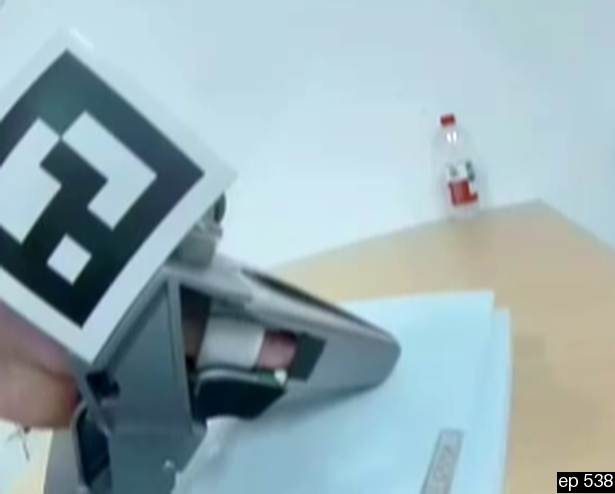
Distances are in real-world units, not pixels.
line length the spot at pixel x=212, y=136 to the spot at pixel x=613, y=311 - 93 cm
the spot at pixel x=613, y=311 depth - 24 cm
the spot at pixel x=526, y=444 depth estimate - 16 cm
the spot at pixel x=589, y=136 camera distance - 62 cm
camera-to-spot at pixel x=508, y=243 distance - 50 cm
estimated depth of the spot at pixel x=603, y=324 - 23 cm
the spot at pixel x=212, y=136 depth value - 91 cm
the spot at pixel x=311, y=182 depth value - 87 cm
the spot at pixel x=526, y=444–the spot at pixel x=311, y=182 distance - 78 cm
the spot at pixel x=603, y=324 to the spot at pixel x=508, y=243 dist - 29 cm
